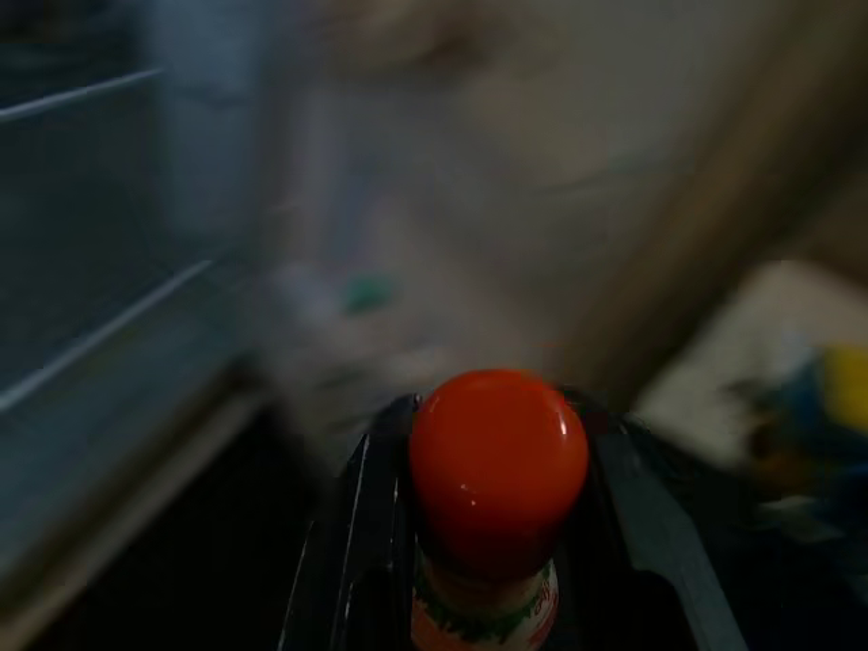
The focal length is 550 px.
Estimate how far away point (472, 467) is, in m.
0.072
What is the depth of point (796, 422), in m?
0.984
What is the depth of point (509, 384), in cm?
8.1
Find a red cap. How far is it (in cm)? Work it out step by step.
Position in the image: (498, 444)
Edges: (499, 370), (499, 578)
Size in the image = 578 - 370 = 208 px
Actual size ≈ 2.9 cm
Distance = focal length * actual size / size in the image = 550 * 2.9 / 208 = 7.7 cm
